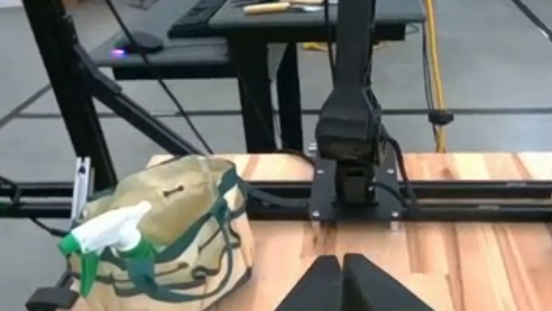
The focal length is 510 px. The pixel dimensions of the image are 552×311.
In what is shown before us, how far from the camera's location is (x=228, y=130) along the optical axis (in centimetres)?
287.6

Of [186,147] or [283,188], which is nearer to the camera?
[186,147]

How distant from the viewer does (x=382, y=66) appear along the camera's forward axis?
139.12 inches

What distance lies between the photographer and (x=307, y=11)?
1104 millimetres

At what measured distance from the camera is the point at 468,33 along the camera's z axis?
3.966m

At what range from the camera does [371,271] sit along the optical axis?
0.306 ft

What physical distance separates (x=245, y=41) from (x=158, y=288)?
0.748m

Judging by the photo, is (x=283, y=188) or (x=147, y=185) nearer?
(x=147, y=185)

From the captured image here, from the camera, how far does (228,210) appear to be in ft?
1.812

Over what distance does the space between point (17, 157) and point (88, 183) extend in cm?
240.0

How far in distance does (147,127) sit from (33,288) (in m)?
1.516

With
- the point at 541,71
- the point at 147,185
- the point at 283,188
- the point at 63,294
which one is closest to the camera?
the point at 147,185

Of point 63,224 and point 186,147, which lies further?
point 63,224

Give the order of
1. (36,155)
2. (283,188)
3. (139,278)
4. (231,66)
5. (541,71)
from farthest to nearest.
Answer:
1. (541,71)
2. (36,155)
3. (231,66)
4. (283,188)
5. (139,278)

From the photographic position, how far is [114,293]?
0.495m

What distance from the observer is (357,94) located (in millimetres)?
630

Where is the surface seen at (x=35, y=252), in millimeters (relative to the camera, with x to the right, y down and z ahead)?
(-985, 398, 2077)

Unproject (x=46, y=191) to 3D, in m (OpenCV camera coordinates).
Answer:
(-0.369, 0.059, 0.821)

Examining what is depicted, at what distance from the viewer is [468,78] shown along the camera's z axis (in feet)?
10.697

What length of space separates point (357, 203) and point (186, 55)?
643 mm

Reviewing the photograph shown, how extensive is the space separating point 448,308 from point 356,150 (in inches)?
8.68

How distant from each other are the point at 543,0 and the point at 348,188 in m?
4.640

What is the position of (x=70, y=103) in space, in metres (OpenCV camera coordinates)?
(-0.265, -0.065, 0.668)
